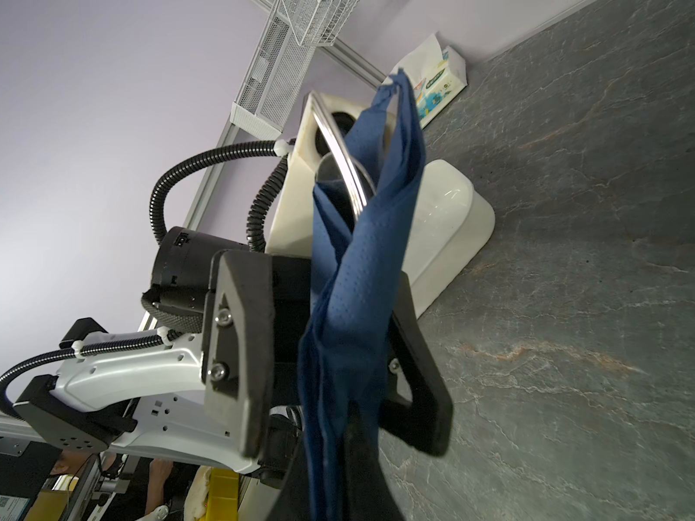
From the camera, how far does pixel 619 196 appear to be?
0.292m

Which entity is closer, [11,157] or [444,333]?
[444,333]

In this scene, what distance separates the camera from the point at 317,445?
75 millimetres

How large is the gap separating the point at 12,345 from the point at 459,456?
34.22 inches

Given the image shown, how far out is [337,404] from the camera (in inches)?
3.19

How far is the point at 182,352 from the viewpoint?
28.0 cm

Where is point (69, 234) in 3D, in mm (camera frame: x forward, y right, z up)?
(595, -596, 53)

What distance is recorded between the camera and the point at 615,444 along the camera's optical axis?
0.780 feet

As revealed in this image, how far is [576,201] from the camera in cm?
32.4

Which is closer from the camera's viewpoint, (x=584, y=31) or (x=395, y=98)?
(x=395, y=98)

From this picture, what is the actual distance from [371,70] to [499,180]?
0.510 meters

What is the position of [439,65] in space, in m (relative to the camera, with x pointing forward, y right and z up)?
(0.579, 0.181, 0.363)

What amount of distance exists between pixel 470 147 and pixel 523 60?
5.50 inches

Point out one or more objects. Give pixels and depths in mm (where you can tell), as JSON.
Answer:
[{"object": "shiny utensils", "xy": [341, 150], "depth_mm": 98}, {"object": "napkin", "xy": [362, 279]}]

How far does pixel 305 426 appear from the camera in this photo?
0.256 feet

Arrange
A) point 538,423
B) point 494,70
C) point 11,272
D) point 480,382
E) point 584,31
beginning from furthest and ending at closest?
1. point 11,272
2. point 494,70
3. point 584,31
4. point 480,382
5. point 538,423

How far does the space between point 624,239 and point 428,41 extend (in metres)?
0.508

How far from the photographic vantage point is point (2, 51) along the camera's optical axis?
0.522 metres
